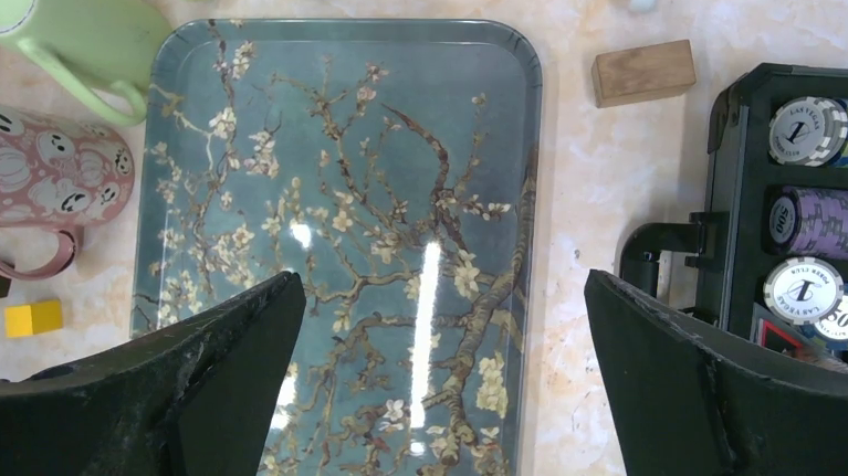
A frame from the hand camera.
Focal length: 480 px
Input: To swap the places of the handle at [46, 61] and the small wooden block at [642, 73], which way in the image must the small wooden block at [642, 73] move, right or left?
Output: Left
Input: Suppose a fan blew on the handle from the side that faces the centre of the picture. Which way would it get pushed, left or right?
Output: Left
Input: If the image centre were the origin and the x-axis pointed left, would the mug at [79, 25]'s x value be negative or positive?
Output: Positive
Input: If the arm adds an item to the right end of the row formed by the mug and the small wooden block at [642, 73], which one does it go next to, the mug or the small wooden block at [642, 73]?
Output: The small wooden block
